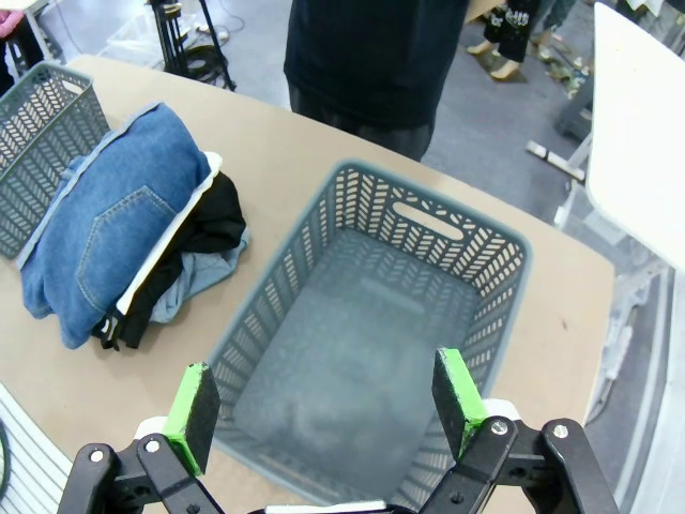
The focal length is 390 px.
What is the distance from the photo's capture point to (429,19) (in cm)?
47.2

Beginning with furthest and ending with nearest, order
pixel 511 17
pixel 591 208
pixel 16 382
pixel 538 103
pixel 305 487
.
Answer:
pixel 538 103, pixel 511 17, pixel 591 208, pixel 16 382, pixel 305 487

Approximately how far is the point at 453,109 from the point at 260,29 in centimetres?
130.6

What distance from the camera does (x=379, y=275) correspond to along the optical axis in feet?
1.55

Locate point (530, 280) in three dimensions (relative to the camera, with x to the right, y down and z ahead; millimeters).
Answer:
(254, 19, 484)

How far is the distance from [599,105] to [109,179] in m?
0.93

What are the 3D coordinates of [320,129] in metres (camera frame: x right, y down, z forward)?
(-0.033, -0.211, 0.576)

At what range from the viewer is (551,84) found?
2065mm

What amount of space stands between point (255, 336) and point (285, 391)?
0.08 meters

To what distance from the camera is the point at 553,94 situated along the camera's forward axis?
6.614ft

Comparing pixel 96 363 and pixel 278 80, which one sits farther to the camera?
pixel 278 80

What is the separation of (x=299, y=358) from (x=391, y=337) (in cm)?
10.7

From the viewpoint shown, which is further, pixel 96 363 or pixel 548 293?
pixel 548 293

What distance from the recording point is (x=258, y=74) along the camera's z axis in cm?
190.5

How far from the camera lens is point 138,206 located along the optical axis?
340 millimetres

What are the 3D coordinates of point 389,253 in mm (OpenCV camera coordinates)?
(59, -16, 486)

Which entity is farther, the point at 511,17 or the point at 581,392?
the point at 511,17

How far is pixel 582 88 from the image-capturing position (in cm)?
159.4

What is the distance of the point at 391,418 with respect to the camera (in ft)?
1.32

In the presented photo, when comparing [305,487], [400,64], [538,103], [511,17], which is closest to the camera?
[305,487]

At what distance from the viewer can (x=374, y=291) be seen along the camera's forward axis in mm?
464

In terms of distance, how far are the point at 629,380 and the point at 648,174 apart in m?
1.13

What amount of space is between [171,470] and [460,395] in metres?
0.08
